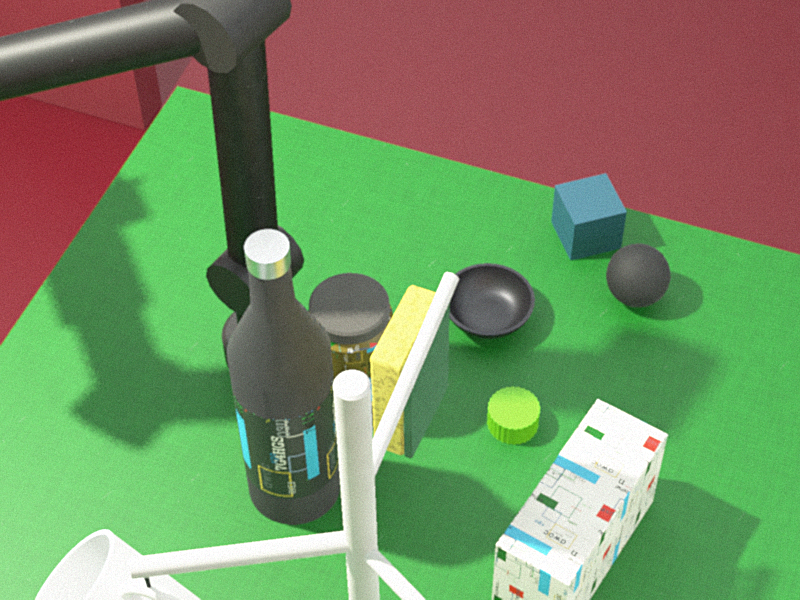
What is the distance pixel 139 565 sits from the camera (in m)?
0.998

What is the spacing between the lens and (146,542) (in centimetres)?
124.7

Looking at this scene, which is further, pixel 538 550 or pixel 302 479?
pixel 302 479

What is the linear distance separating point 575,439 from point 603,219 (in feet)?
0.916

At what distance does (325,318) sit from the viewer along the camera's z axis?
122.8 centimetres

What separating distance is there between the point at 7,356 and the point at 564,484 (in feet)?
1.697

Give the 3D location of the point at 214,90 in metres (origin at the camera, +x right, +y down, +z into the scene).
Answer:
(-0.130, -0.147, 1.090)

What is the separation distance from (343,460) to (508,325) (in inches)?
18.55

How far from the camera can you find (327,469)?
3.999 feet

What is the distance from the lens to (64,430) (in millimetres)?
1315

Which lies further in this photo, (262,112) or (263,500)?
(263,500)

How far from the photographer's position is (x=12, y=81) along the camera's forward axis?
1.062 metres

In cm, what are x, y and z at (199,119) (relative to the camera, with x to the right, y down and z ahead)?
(-19.9, -18.0, 154.7)

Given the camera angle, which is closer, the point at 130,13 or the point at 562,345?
the point at 130,13

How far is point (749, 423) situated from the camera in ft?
4.309

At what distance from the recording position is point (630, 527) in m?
1.228

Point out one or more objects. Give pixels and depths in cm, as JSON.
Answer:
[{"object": "bowl", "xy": [491, 301], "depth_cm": 139.3}, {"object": "sponge", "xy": [395, 363], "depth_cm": 101.6}]

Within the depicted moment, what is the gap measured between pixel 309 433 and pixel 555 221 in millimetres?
392
